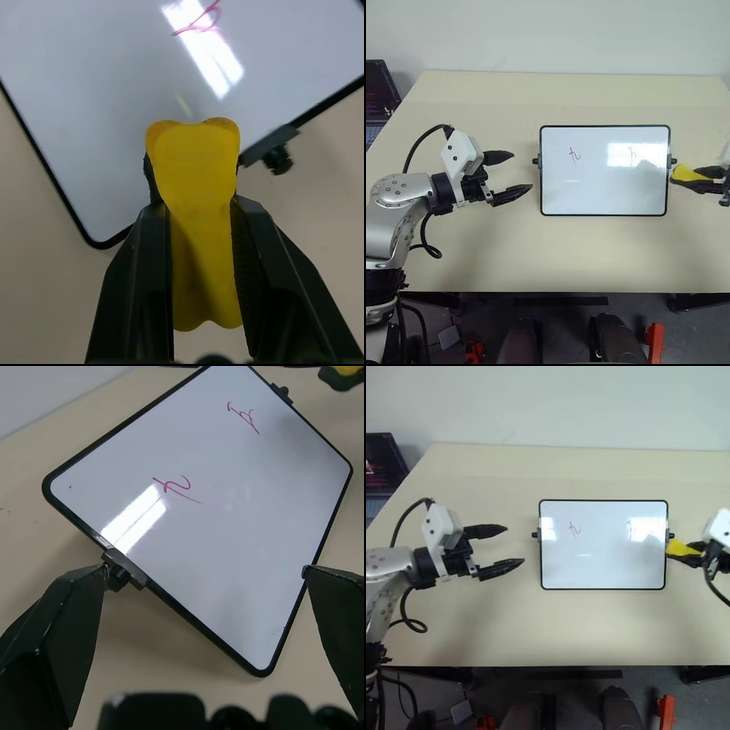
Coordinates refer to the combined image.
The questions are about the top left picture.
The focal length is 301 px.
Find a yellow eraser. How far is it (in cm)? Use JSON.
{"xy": [194, 159], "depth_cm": 9.1}
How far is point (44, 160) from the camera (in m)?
0.195
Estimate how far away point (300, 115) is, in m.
0.150
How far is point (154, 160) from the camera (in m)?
0.092
